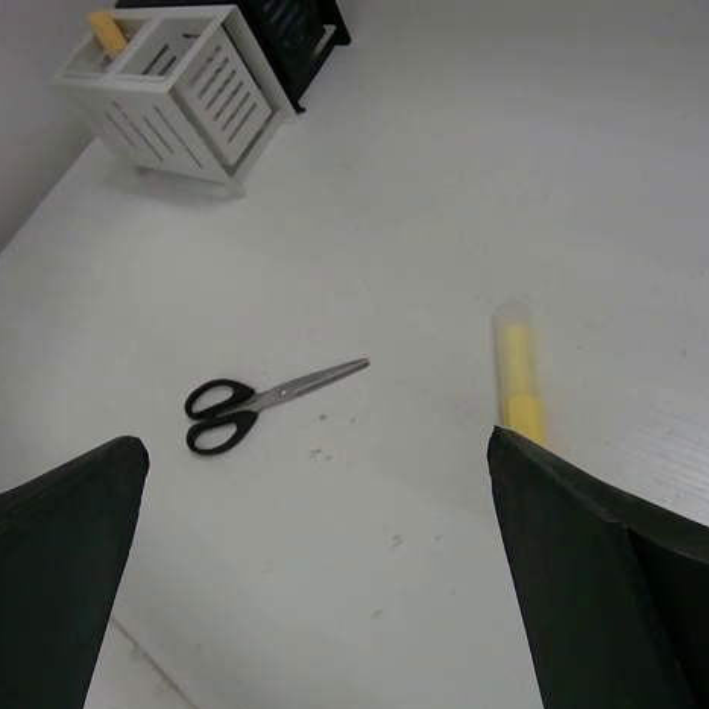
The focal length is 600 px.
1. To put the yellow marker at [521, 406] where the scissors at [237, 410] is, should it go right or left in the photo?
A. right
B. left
B
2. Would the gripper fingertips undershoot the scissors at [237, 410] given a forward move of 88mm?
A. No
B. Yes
B
